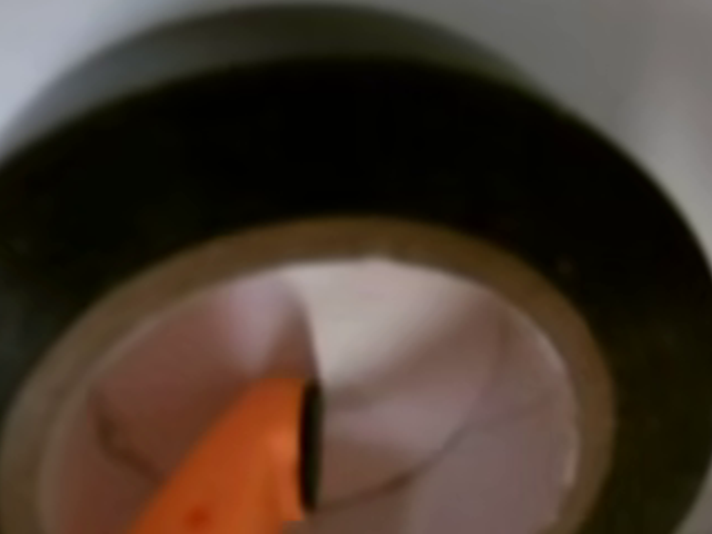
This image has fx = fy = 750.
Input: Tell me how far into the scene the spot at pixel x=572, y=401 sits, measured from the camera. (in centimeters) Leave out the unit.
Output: 5.5
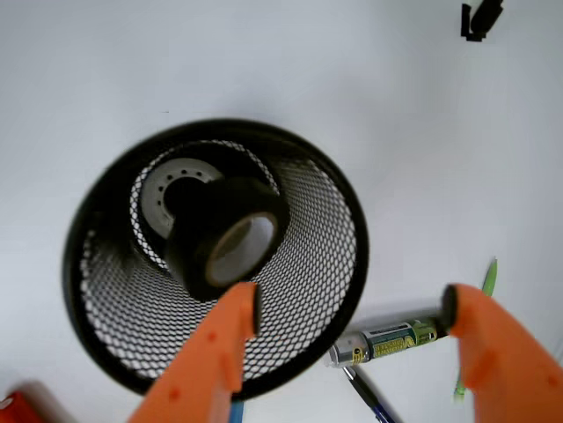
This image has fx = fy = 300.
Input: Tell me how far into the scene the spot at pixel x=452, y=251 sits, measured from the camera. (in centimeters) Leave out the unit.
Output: 25.8
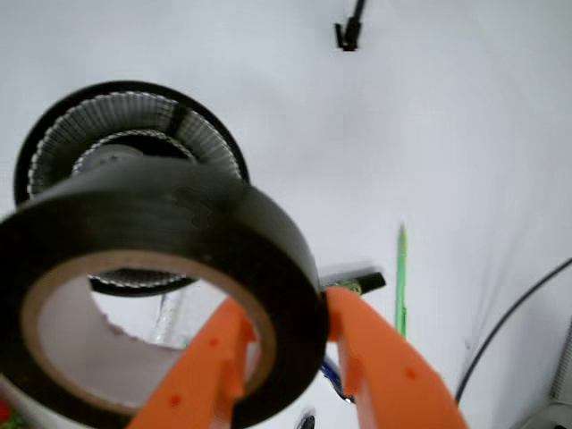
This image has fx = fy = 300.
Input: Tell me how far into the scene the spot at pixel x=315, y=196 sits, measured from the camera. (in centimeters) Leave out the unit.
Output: 28.6
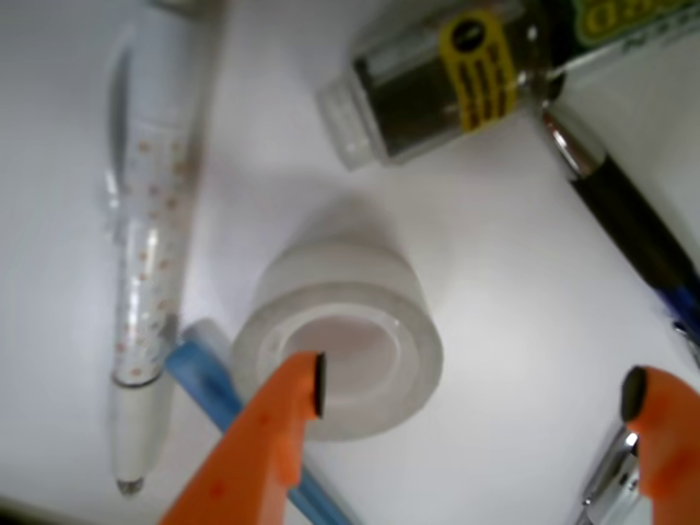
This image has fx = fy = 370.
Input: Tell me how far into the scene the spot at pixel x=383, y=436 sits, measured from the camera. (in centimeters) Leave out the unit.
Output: 11.9
